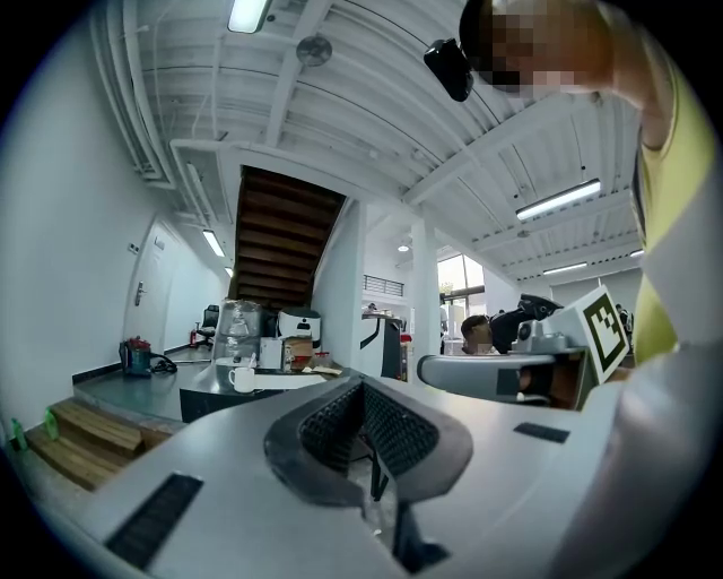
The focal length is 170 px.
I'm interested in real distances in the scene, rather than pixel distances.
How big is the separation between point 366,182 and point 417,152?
2.100ft

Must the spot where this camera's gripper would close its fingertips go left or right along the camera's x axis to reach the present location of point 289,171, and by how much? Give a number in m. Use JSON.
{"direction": "left", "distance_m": 0.751}

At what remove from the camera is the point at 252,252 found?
2.258 meters

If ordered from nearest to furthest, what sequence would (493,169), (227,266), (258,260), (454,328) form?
(493,169)
(258,260)
(227,266)
(454,328)

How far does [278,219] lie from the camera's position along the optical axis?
6.824 ft

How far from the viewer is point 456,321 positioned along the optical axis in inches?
232.36

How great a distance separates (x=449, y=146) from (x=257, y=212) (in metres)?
2.393

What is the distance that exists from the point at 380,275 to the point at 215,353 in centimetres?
546.3

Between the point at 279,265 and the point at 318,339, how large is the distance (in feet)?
4.656

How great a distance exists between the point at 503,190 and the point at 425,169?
1116mm

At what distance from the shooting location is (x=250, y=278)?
2.587 metres

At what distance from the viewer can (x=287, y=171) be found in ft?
4.843

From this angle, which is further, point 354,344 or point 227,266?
point 227,266

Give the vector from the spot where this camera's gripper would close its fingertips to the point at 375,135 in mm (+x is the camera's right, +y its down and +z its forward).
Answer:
(130, -1569, 1195)

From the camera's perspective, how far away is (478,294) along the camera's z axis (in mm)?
6054

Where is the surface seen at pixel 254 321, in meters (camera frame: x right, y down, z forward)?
(-1.302, 0.368, 1.872)

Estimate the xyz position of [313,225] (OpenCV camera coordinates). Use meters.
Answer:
(-0.680, -0.939, 2.287)

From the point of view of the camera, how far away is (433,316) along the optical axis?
1897 mm

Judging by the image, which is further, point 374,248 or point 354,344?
point 374,248

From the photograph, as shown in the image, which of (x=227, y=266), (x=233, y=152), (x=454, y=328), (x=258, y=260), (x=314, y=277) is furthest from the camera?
(x=454, y=328)

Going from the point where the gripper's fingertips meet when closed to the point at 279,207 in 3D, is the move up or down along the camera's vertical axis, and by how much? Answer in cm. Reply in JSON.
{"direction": "up", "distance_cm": 111.1}

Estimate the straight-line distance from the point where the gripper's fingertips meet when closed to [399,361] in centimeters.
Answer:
222.4

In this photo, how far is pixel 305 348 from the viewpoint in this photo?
70.61 inches

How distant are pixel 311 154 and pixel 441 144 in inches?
51.70

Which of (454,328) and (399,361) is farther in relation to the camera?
(454,328)

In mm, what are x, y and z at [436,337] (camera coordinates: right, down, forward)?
(881, 539, 1868)

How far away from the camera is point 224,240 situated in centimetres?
326.2
